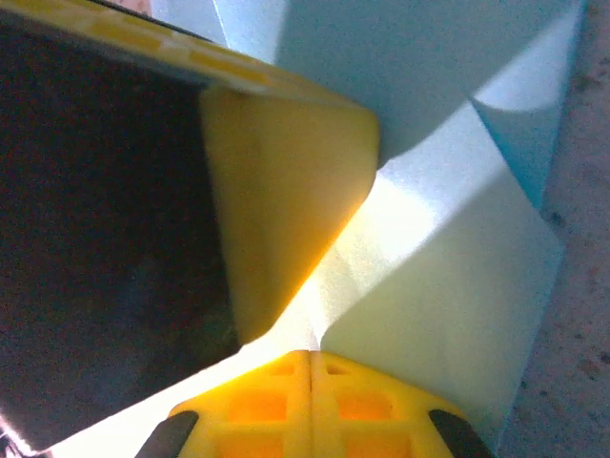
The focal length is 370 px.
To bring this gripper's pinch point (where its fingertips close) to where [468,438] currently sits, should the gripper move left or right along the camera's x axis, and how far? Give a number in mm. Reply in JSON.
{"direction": "right", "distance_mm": 23}

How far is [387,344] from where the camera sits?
0.077 meters

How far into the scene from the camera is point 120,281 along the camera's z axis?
0.038 meters

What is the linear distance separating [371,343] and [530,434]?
0.106 feet

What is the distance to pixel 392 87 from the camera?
2.53 inches

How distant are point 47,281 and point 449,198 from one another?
0.188ft

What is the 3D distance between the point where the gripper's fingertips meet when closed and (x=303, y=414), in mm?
30

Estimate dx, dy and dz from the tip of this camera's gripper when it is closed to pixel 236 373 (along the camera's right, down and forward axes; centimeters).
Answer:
(-2.3, 0.9, 2.3)

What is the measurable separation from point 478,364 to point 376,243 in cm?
2.9

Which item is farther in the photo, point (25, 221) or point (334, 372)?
point (334, 372)

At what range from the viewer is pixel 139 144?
32 millimetres

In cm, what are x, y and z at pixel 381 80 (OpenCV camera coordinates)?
(1.3, -2.7, 6.5)

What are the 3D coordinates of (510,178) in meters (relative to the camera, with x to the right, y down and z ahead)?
(0.031, -0.008, 0.057)

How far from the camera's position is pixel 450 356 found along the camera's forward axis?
0.230ft

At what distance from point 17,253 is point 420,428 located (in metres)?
0.059

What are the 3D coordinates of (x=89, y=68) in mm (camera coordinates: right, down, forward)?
(-17, -13, 28)

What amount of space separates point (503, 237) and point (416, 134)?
22mm

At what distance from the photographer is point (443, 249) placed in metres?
0.066

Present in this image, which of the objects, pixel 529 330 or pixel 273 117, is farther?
pixel 529 330

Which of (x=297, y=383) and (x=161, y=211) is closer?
(x=161, y=211)

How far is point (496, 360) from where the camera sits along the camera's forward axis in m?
0.066

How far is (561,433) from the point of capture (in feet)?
0.210

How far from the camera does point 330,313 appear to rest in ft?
0.282

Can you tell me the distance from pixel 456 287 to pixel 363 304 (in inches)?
0.80

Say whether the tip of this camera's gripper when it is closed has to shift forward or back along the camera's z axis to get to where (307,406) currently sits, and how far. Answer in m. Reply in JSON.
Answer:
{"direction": "back", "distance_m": 0.028}
